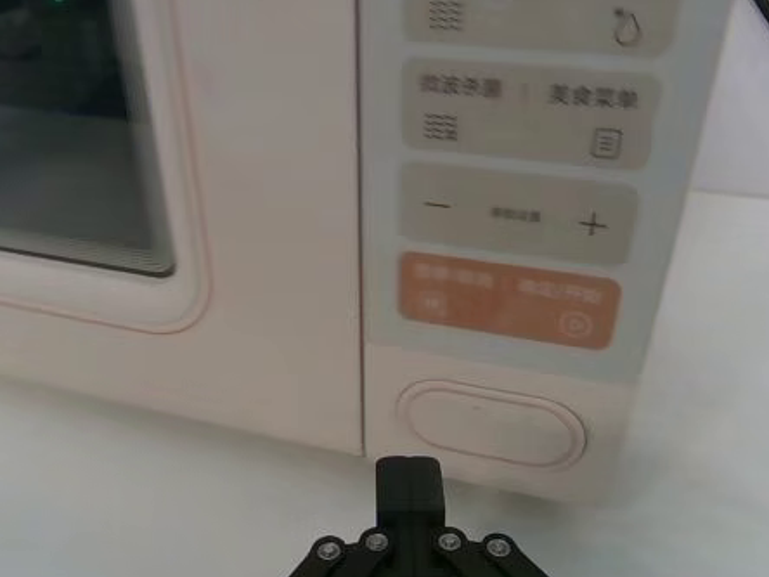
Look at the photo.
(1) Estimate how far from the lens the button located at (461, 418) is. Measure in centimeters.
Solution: It's 21.3 centimeters away.
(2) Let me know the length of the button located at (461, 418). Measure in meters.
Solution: It's 0.057 meters long.
